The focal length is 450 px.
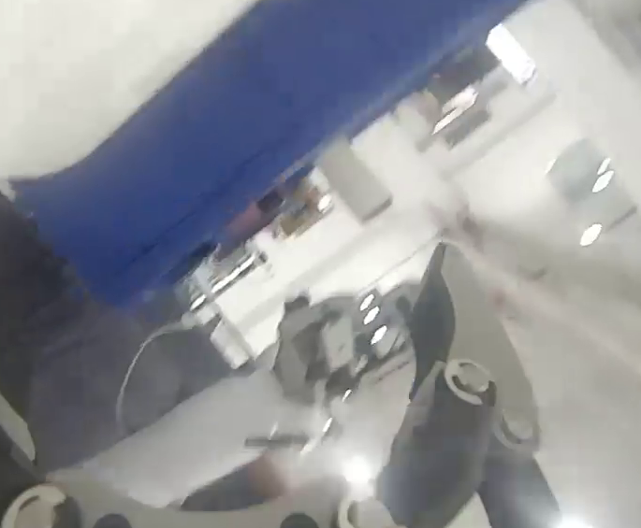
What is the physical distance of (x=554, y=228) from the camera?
6.962 metres

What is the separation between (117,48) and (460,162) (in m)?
7.367

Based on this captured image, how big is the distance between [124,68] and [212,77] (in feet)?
0.433

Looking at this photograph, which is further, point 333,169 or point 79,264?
point 333,169

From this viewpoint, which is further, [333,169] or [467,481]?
[333,169]

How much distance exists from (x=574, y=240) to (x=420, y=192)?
219.2 centimetres

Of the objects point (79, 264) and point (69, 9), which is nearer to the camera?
point (69, 9)

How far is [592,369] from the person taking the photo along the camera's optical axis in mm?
6094

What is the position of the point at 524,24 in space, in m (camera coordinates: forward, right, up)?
(3.709, 1.595, 1.875)

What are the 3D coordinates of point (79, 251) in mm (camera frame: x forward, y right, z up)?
(486, -282, 12)

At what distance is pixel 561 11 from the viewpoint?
364.1cm

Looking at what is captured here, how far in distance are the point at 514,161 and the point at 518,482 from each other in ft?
24.533

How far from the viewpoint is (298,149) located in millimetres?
482

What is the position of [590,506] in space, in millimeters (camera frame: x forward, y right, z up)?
(5014, 2600, -2356)

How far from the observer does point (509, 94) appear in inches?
244.62

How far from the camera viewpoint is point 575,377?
6162 mm

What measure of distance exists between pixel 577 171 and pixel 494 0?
672.4cm

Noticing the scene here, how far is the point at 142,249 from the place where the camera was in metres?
0.492

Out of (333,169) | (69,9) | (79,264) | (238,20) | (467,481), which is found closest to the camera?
(467,481)

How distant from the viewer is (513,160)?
22.655 ft

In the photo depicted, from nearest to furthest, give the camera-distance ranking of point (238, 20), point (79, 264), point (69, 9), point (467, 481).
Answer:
point (467, 481), point (69, 9), point (238, 20), point (79, 264)

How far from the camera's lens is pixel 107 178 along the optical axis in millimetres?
467

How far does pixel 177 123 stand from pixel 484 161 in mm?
7300
